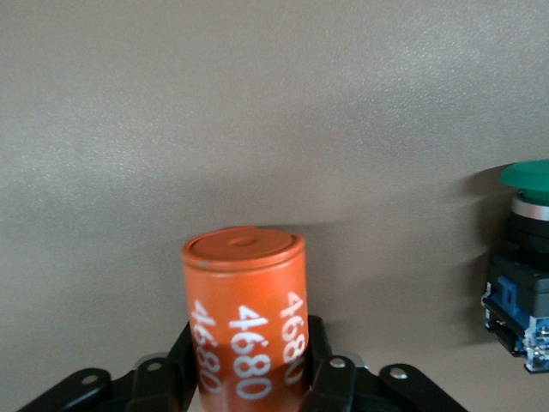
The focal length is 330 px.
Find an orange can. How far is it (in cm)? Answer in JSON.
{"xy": [244, 272], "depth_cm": 10.9}
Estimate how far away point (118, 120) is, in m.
0.14
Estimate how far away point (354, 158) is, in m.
0.14
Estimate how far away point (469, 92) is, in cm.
13.2
